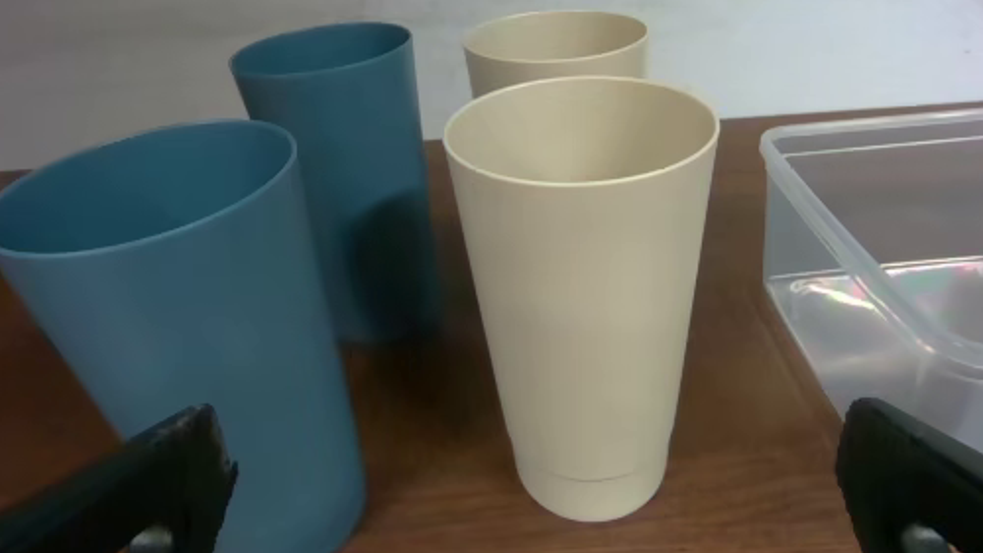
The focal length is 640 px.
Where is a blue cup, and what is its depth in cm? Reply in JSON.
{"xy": [327, 77], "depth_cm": 28.2}
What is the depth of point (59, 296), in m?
0.168
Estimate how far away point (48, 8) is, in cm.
55.9
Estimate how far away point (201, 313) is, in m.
0.179
